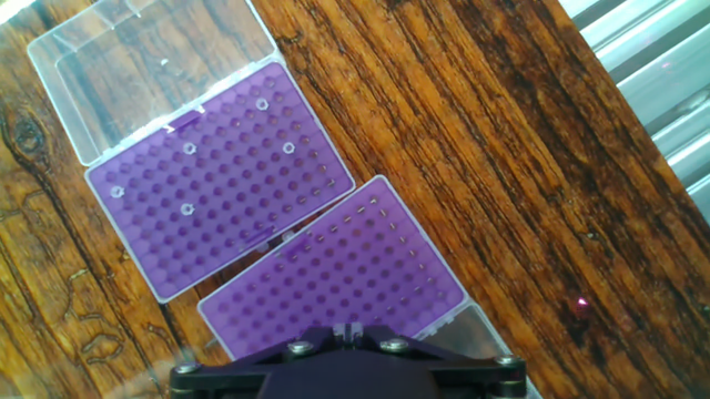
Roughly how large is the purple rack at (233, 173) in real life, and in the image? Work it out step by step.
Actual size: about 12.1 cm
Edges: (122, 238), (317, 122)
Size in pixels = sqrt((317 - 122)^2 + (238 - 122)^2) = 227 px
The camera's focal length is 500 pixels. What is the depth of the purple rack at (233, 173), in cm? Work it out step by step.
Depth = focal length * actual size / size in pixels = 500 * 12.1 / 227 = 26.7 cm
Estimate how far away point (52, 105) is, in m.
0.313
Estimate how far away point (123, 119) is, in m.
0.310
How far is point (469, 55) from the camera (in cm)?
31.0
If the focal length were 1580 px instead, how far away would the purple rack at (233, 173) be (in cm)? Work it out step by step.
Depth = focal length * actual size / size in pixels = 1580 * 12.1 / 227 = 84.2 cm
